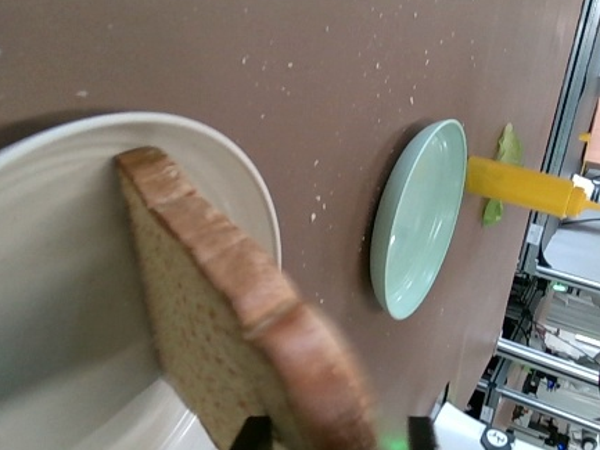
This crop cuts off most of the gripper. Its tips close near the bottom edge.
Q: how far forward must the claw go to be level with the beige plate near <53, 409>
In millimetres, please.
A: Roughly 41 mm
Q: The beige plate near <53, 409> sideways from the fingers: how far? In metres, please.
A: Left 0.114 m
